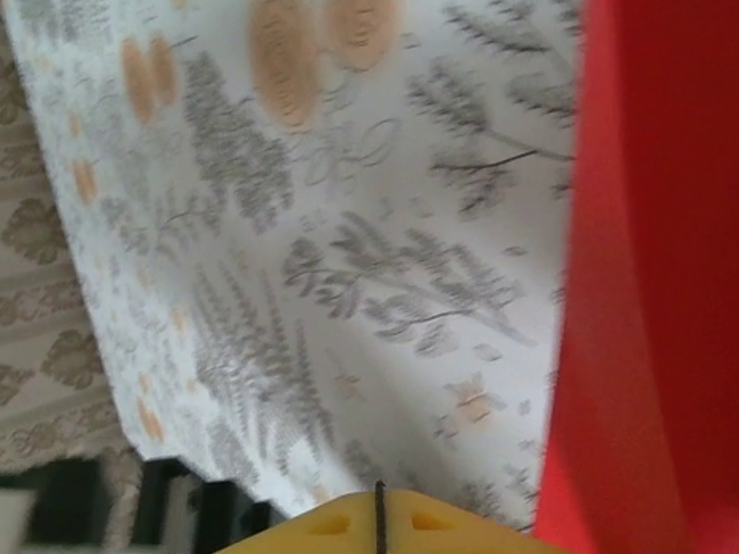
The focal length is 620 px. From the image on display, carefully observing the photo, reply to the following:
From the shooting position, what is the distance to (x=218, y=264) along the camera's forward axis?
0.273 m

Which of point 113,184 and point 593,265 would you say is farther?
point 113,184

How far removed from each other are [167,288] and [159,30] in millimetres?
150

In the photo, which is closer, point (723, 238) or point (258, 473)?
point (723, 238)

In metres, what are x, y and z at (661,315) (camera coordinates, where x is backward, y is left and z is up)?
(-0.094, -0.045, -0.006)

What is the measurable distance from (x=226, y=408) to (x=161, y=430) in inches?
7.70

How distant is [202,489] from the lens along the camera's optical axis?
6.96 inches

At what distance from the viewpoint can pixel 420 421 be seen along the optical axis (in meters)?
0.173

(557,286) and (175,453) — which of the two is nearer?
(557,286)

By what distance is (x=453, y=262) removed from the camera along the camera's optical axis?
14.2 centimetres

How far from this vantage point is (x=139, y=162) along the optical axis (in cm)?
33.1

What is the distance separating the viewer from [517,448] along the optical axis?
14.2 cm

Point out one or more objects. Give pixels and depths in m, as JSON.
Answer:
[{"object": "red paper", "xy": [719, 253], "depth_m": 0.086}]

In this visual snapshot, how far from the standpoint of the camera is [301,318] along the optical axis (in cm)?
21.8

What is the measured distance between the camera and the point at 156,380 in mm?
454

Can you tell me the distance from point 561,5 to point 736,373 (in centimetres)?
6.4

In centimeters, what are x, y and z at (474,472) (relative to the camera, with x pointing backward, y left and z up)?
(-15.8, -2.7, -5.0)
